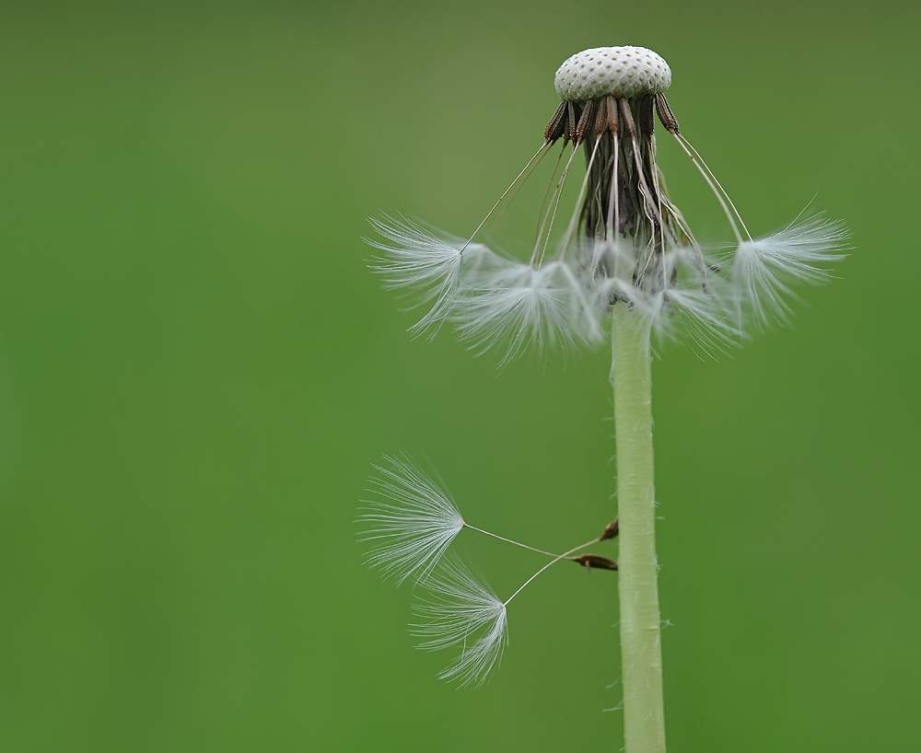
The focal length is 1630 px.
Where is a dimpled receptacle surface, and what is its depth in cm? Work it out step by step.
Position in the image: (612, 74)
Edges: (553, 80), (670, 69)
Size in pixels = √((670 − 553)² + (80 − 69)²) = 118 px
Real size ≈ 1.0 cm
Distance = focal length × real size / size in pixels = 1630 × 1.0 / 118 = 13.8 cm
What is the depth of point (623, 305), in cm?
14.1
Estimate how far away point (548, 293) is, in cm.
14.9
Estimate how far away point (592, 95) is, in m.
0.140
